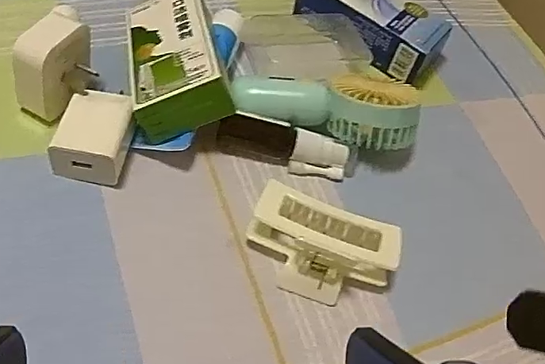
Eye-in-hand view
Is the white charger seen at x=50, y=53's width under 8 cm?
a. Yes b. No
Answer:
a
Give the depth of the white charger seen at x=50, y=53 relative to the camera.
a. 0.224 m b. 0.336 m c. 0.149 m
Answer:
b
